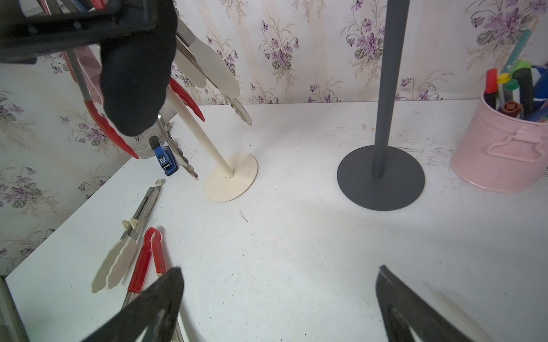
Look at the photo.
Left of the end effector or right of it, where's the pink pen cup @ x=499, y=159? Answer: right
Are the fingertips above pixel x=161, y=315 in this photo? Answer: yes
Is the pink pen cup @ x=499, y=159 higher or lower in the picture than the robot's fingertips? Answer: higher
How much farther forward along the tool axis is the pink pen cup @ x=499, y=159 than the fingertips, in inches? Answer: 6.6
